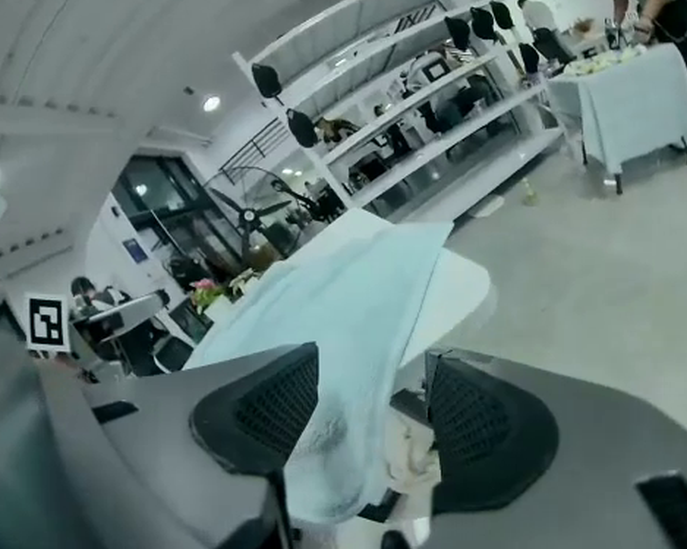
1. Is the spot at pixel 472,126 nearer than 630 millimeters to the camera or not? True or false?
false
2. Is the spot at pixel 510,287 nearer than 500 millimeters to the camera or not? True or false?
false
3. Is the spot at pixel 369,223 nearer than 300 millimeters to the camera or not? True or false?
false
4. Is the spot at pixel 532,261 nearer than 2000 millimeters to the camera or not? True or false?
true
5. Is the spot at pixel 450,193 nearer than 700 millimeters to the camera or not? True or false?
false
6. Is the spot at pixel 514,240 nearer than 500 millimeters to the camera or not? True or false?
false
